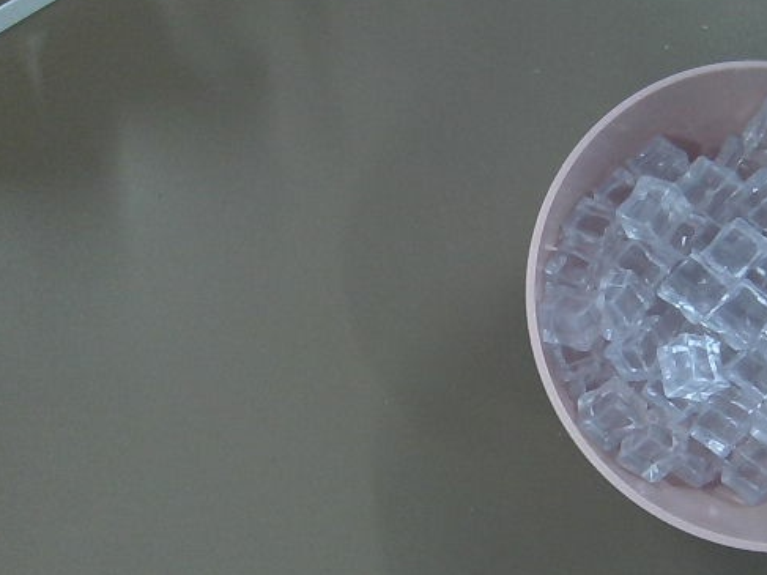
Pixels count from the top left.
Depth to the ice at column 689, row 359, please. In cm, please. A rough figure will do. 33
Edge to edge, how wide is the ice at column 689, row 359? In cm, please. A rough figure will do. 3
